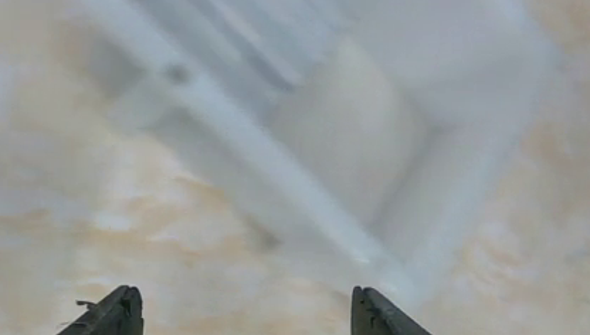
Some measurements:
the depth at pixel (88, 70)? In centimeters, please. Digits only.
23.9
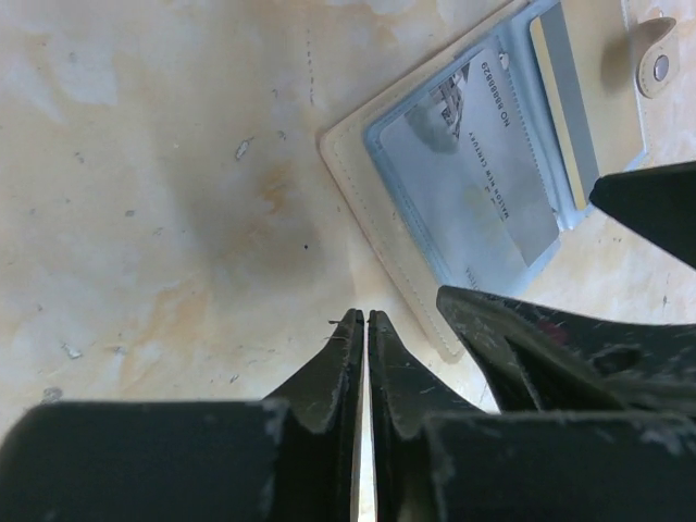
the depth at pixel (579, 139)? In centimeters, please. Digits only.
19.3
